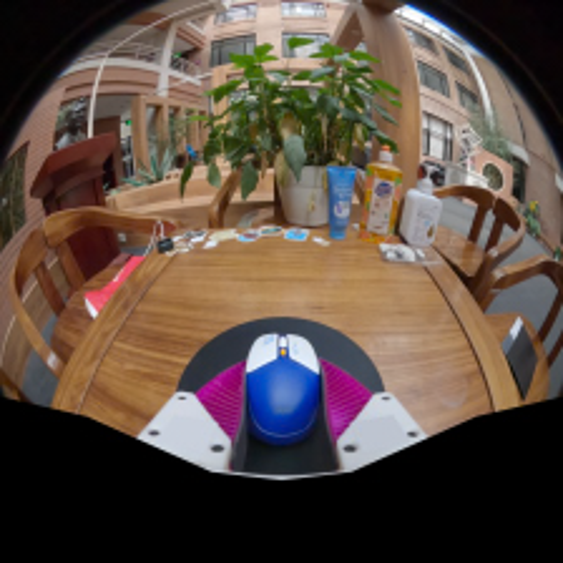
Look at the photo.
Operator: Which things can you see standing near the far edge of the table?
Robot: I can see a blue tube, a bottle of yellow-orange liquid, a white bottle and a leafy plant in a white pot.
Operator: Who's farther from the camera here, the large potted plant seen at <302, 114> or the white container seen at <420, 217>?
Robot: the large potted plant
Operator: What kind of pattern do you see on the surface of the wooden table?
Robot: The tabletop shows a natural wood grain running across its brown surface.
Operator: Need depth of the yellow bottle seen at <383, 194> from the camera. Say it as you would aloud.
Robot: three hundred eighty-nine millimetres
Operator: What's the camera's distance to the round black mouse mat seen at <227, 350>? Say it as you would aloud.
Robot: two hundred forty-two millimetres
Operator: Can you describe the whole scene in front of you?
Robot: I'm at a wooden table with wooden chairs around it, in a courtyard-like space surrounded by buildings. A blue and white computer mouse sits on a dark pad right by my gripper. Toward the far side of the table are a leafy plant in a white pot, a blue tube, a bottle of yellow-orange liquid, a white bottle and a scatter of small flat items.
